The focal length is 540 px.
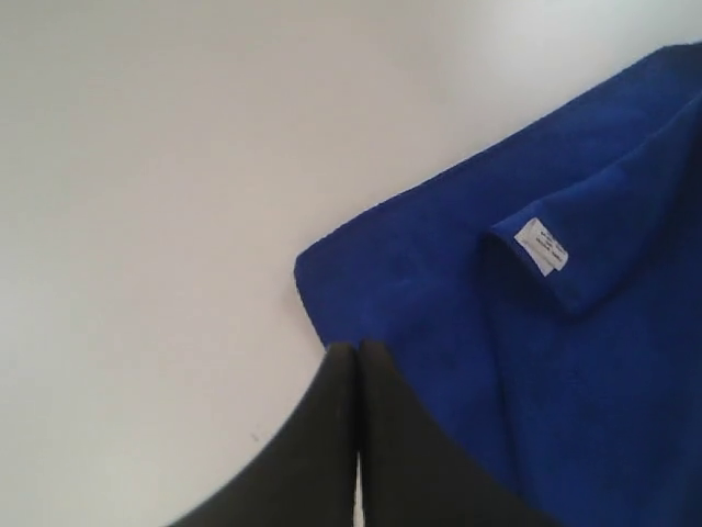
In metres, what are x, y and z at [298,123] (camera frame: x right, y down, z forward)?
(-0.030, -0.070, 0.327)

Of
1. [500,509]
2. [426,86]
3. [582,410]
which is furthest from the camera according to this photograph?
[426,86]

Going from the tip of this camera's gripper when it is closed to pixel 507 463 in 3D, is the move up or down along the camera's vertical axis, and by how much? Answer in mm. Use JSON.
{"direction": "down", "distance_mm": 74}

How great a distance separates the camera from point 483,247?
288 millimetres

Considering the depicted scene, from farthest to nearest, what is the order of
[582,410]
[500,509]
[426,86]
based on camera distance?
[426,86] → [582,410] → [500,509]

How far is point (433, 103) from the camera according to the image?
1.079 ft

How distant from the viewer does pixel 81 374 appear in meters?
0.28

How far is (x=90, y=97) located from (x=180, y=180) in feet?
0.27

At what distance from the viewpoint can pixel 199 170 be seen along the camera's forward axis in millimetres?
318

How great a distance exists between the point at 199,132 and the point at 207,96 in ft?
0.08

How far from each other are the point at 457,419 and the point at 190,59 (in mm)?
264

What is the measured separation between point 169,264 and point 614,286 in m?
0.24

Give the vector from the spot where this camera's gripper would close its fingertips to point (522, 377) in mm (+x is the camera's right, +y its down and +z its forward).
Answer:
(84, 36, 148)

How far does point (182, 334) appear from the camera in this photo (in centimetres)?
28.8

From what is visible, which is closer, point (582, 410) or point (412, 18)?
point (582, 410)

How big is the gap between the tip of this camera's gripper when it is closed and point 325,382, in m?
0.03

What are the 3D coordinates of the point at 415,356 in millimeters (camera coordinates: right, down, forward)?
(33, 59, 271)

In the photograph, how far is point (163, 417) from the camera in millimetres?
275

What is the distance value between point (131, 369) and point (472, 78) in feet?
0.84

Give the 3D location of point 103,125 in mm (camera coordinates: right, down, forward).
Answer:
(-148, -68, 329)

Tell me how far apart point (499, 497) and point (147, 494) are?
0.25 meters

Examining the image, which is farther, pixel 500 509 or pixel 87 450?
pixel 87 450

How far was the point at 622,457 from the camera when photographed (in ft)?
0.83

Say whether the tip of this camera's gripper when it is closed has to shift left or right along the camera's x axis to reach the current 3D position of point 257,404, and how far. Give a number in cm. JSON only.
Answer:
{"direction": "left", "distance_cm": 4.8}

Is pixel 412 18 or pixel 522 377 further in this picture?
pixel 412 18

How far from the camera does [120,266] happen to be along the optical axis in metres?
0.30

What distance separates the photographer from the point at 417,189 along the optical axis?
30.6 cm
